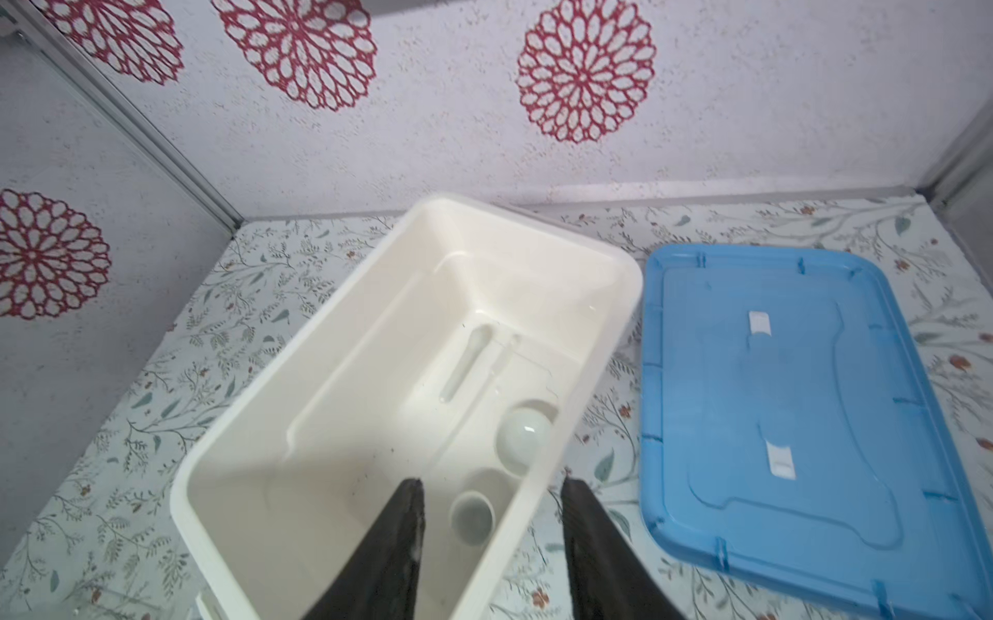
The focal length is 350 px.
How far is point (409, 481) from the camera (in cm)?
9.1
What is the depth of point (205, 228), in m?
0.725
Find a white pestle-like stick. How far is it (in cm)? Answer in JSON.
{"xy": [467, 365], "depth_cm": 44.7}
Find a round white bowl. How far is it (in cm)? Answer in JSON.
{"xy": [524, 435], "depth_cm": 37.2}
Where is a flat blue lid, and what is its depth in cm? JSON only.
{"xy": [806, 403], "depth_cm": 34.1}
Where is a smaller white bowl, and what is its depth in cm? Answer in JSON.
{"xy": [471, 518], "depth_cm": 32.3}
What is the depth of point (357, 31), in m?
0.441
